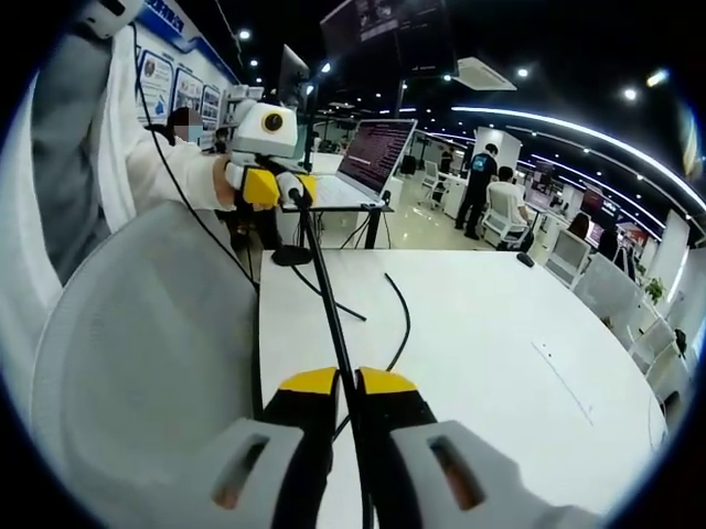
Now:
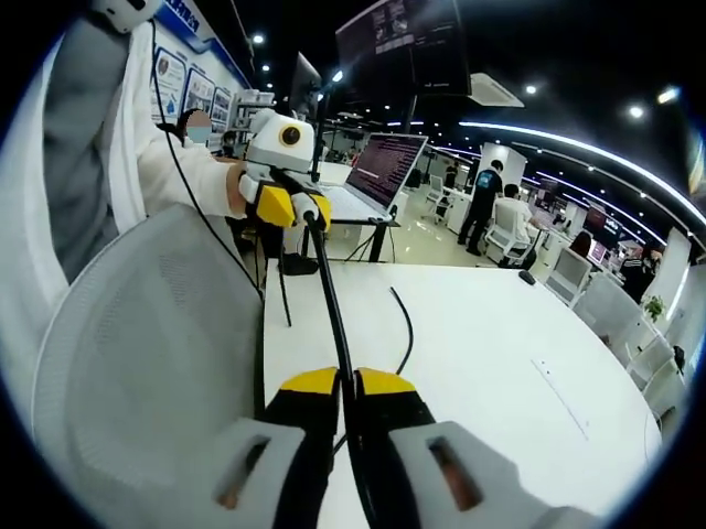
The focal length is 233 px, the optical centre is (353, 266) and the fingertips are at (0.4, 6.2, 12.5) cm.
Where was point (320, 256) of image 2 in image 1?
[312, 242]
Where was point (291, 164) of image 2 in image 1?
[276, 150]
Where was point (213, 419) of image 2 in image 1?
[210, 415]
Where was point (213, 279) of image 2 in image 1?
[206, 273]
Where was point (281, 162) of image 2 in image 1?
[266, 149]
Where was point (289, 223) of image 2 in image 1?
[275, 200]
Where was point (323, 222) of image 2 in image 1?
[310, 198]
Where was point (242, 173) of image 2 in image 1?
[227, 162]
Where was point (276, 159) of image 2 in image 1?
[260, 146]
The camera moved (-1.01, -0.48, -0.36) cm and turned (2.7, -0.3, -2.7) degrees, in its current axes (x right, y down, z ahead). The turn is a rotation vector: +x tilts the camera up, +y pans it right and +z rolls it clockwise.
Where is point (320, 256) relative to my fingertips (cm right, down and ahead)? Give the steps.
Match in image 1: (312, 242)
Lens distortion: small
Corrected for the turn = (312, 242) rotated by (-2.7, 0.3, 2.7) degrees = (314, 251)
Disparity in x = 314 - 320 = -6 px, too small to triangulate
Depth ≈ 14.8 cm
Right of the camera = (x - centre x) × depth / focal length = (320 - 353) × 14.8 / 233 = -2.1 cm
Down from the camera = (y - centre y) × depth / focal length = (256 - 266) × 14.8 / 233 = -0.6 cm
Offset = (right, down, depth) - fingertips = (-2.1, -0.6, 14.8) - (0.4, 6.2, 12.5) = (-2.5, -6.8, 2.3) cm
Between the fingers? no
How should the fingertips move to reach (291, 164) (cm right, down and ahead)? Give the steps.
Match in image 1: (276, 150)
Lens distortion: too large to triangulate
Depth ≈ 24.6 cm
Right of the camera ≈ -7.1 cm
Down from the camera ≈ -11.9 cm
Offset = (right, down, depth) - fingertips = (-7.1, -11.9, 24.6) - (0.4, 6.2, 12.5) = (-7.5, -18.1, 12.1) cm
Between the fingers? no
